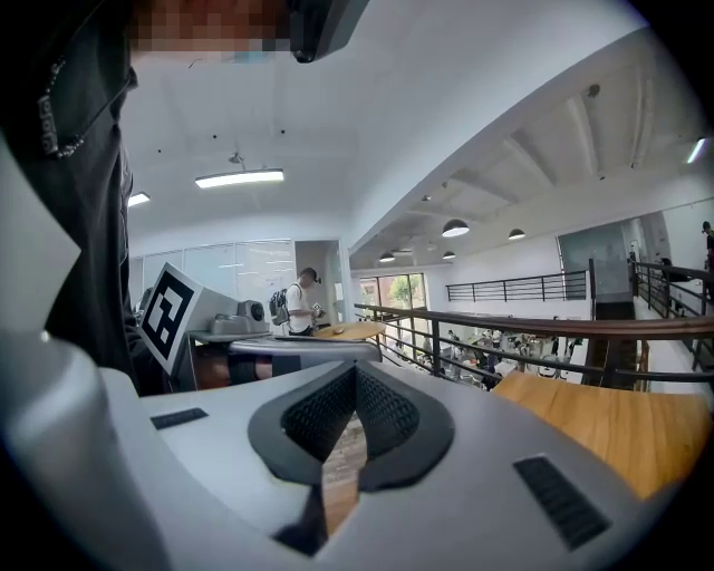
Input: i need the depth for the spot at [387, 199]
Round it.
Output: 1.8 m.
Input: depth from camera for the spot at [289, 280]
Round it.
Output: 2.9 m.
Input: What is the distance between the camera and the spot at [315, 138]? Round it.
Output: 2.1 m.
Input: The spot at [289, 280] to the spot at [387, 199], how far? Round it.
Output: 2.1 m.
